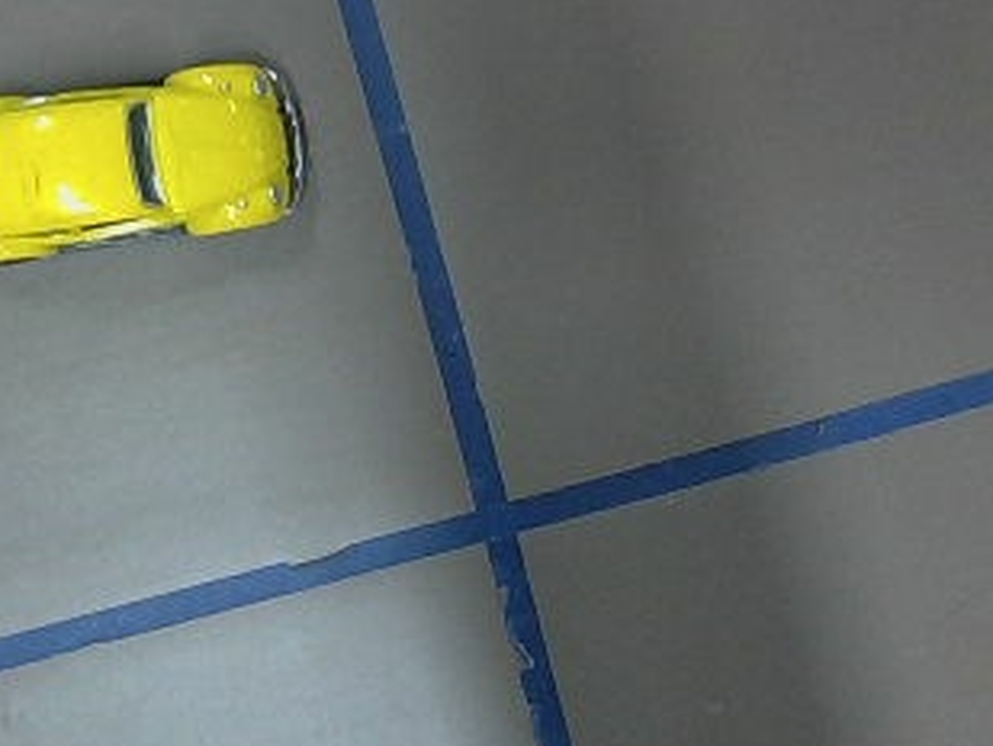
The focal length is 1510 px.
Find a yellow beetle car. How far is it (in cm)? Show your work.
Pixel: (17, 178)
Edges: (94, 91), (117, 240)
Size in pixels = sqrt((117 - 94)^2 + (240 - 91)^2) = 151 px
True size ≈ 3.9 cm
Distance = focal length * true size / size in pixels = 1510 * 3.9 / 151 = 39.0 cm
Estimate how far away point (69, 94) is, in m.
0.388
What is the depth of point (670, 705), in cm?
41.9
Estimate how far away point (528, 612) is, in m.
0.416
